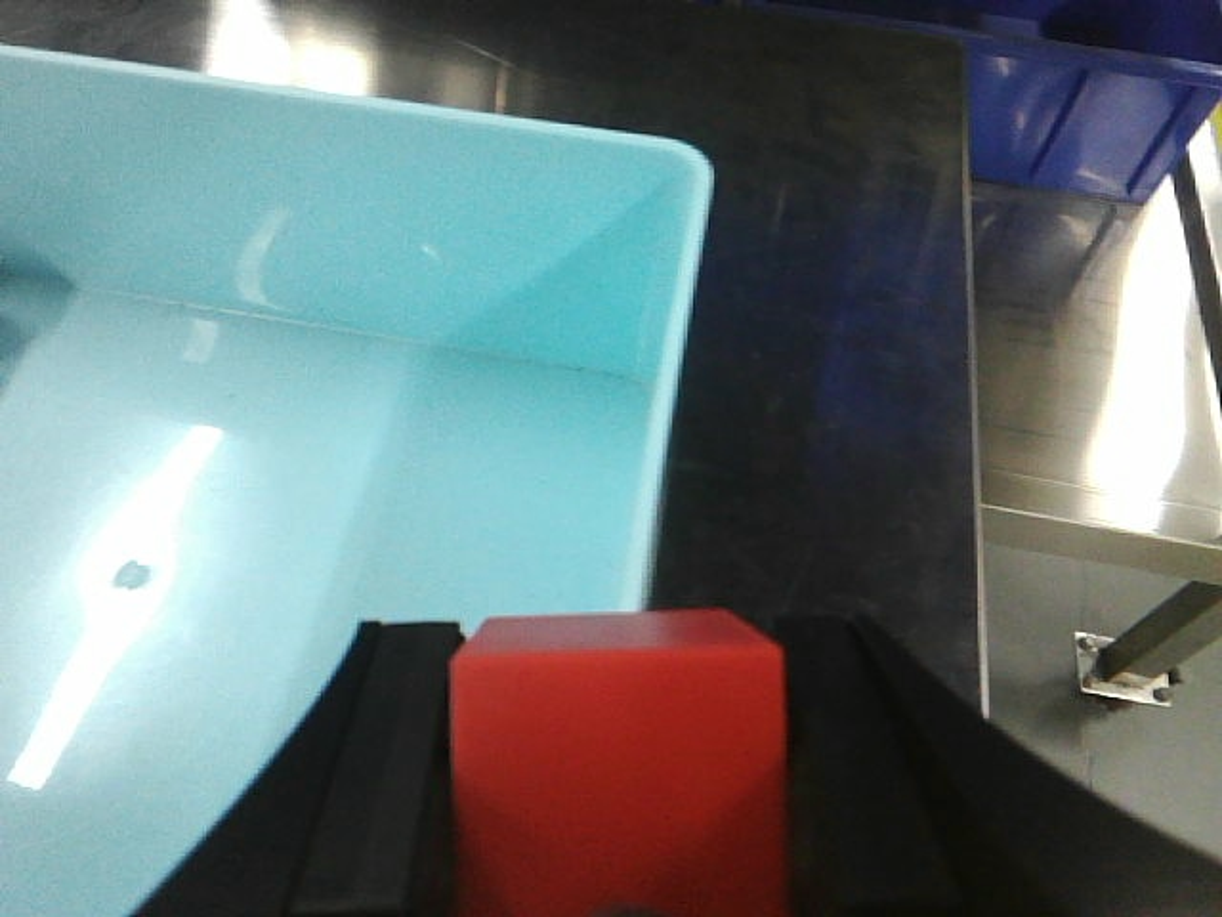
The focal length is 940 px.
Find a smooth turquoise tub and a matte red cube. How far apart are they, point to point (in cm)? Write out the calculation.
Smooth turquoise tub: at (382, 232), depth ≈ 31.0 cm
Matte red cube: at (619, 734), depth ≈ 9.3 cm
Difference in the image plane ≈ 12.0 cm
Depth difference = 31.0 − 9.3 = 21.7 cm
Distance = √(difference in the image plane² + depth difference²) = √(12.0² + 21.7²) = 24.8 cm
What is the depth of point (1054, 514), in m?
0.808
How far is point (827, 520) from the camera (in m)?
0.326
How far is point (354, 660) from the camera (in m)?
0.102
